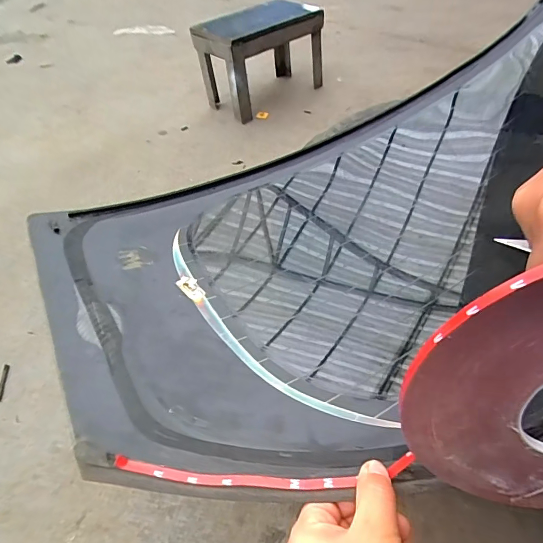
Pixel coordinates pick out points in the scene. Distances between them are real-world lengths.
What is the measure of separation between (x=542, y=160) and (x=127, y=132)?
3.254 feet

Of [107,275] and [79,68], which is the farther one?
[79,68]

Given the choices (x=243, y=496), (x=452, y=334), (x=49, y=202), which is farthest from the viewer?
(x=49, y=202)

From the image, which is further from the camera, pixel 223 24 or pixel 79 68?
pixel 79 68

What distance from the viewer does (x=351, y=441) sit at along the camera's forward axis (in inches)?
11.19

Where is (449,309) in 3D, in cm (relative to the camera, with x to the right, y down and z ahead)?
(17.8, 3.8, 39.3)

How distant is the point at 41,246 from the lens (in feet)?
1.320

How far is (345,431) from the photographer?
0.950 ft

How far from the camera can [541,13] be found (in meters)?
0.776

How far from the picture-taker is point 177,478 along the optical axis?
0.256 m

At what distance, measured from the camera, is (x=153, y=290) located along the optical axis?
0.379m

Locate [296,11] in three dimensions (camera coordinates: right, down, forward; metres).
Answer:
(0.069, -0.702, 1.049)

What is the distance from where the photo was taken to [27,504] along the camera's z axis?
0.506m

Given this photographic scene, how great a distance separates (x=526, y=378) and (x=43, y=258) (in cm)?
40.4

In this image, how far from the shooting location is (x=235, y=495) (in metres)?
0.252

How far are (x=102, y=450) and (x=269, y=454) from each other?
0.109 metres

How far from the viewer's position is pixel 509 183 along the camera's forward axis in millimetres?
510

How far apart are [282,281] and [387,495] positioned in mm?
201

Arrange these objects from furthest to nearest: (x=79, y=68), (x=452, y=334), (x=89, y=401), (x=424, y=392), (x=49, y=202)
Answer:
(x=79, y=68), (x=49, y=202), (x=89, y=401), (x=424, y=392), (x=452, y=334)

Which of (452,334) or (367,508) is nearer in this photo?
(452,334)

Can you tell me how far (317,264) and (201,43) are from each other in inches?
35.68

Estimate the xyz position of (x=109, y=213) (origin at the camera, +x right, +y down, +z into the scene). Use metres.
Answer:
(-0.185, -0.067, 0.455)

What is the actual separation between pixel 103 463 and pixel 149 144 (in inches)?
37.35
